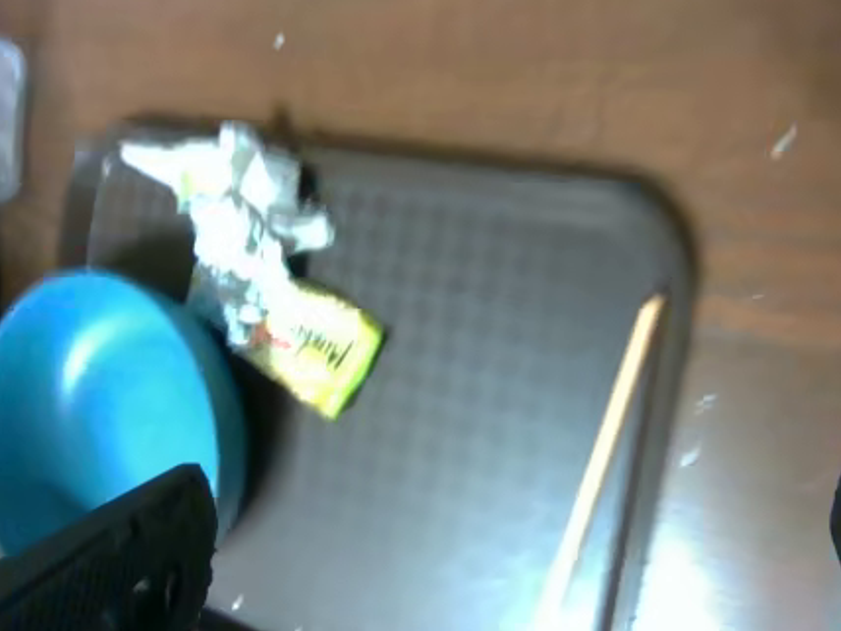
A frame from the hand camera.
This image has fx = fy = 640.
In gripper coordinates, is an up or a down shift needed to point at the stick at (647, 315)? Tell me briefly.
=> It's down.
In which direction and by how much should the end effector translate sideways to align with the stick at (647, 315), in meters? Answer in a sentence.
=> The lateral offset of the stick at (647, 315) from the gripper fingertips is 0.064 meters right.
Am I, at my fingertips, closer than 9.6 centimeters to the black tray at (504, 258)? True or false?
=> false
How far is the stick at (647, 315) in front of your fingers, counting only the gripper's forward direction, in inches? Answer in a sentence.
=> The remaining forward travel before the fingers are even with the stick at (647, 315) is 7.8 inches.
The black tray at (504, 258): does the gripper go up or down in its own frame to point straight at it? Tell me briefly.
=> It's down in the gripper's frame.
